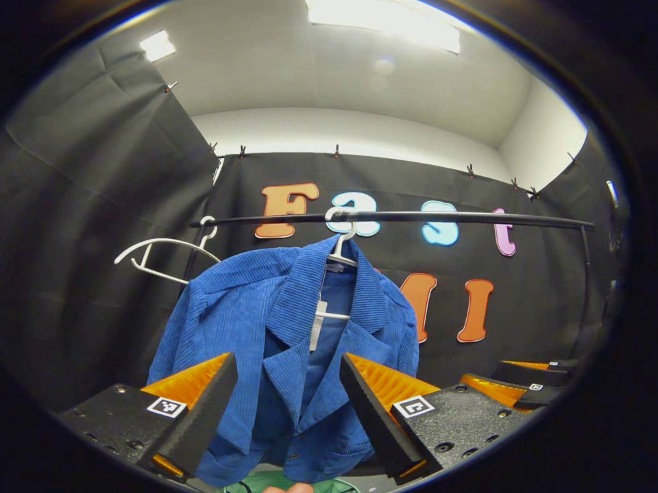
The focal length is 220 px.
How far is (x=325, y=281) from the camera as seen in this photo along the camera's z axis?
0.319 meters

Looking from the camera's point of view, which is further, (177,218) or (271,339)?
(177,218)

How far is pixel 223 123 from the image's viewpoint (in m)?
1.888

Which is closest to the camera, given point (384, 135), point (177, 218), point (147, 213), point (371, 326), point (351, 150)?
point (371, 326)

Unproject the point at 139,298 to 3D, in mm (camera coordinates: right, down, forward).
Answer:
(-677, 221, 553)

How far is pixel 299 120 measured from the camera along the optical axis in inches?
73.65

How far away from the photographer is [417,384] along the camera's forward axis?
9.1 cm

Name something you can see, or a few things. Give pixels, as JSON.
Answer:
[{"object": "black rail", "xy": [403, 218]}, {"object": "white plastic hanger", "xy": [338, 250]}]

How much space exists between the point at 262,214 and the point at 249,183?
23.8cm

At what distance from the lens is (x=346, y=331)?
276 millimetres

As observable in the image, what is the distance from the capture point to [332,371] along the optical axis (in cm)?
24.4

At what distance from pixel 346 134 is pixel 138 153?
175.5cm

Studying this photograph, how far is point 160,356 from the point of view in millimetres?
173

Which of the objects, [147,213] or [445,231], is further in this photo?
[445,231]

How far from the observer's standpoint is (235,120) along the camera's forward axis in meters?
1.893

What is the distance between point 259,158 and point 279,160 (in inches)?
4.89

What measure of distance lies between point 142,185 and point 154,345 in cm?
72.8

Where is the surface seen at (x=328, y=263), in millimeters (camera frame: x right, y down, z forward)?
(0, 28, 317)
